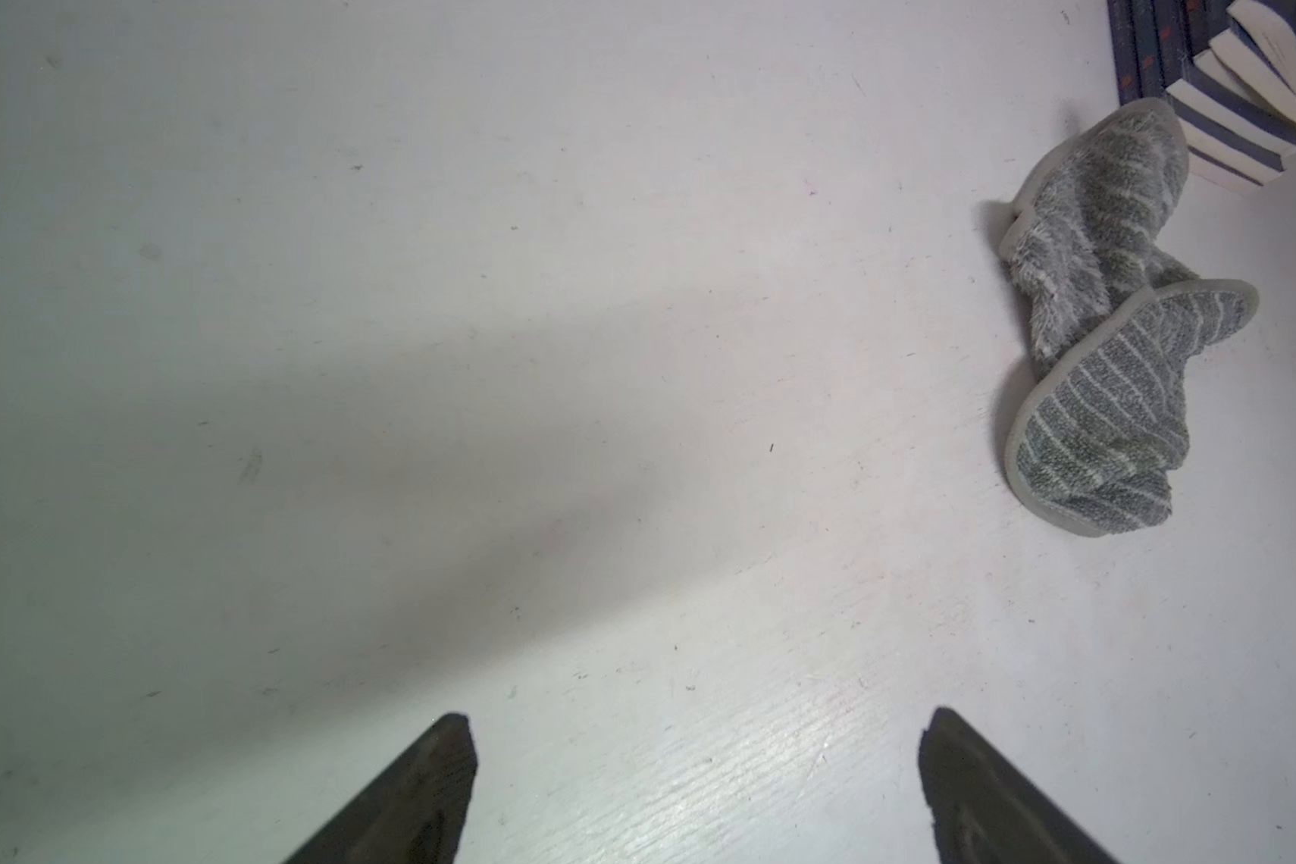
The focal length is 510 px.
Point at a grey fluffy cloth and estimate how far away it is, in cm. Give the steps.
Location: (1127, 314)
Opposite edges: (1123, 107), (1135, 529)
Size in pixels = sqrt((1135 - 1123)^2 + (529 - 107)^2) = 422 px
Physical size: about 21.2 cm
Depth = focal length * physical size / size in pixels = 510 * 21.2 / 422 = 25.6 cm
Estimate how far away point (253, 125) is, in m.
0.150
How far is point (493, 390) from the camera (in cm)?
16.5
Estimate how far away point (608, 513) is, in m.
0.172
